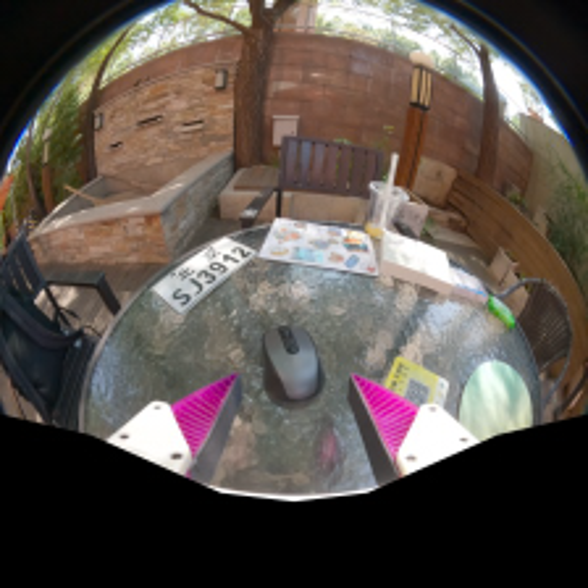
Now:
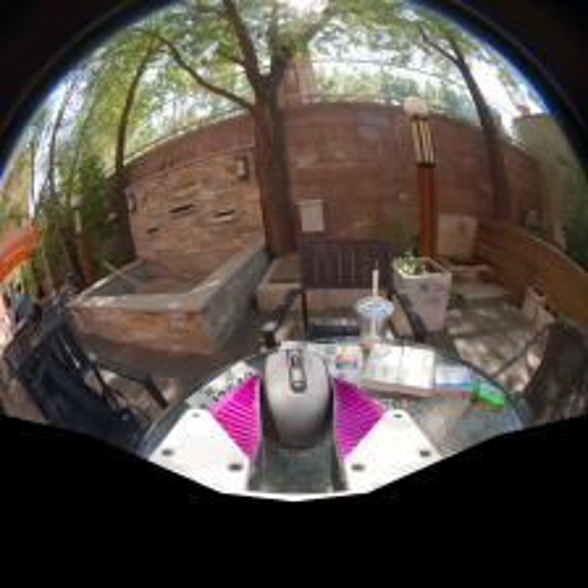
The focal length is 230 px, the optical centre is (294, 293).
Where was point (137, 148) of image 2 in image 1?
[115, 72]
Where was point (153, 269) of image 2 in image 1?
[112, 184]
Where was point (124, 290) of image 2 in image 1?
[82, 207]
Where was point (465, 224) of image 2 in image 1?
[443, 172]
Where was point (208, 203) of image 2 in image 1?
[178, 113]
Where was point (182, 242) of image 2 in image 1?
[145, 153]
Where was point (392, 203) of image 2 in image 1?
[371, 133]
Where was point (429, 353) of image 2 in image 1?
[441, 252]
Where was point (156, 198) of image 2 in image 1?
[124, 112]
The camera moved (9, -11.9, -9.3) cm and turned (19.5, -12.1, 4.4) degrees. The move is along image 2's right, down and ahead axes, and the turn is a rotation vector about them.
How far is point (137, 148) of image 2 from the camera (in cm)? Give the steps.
In image 1: (115, 72)
Lens distortion: too large to triangulate
Depth by eye: about 302.0 cm
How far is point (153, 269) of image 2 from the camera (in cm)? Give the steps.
In image 1: (112, 184)
Lens distortion: too large to triangulate
Depth by eye: about 362.4 cm
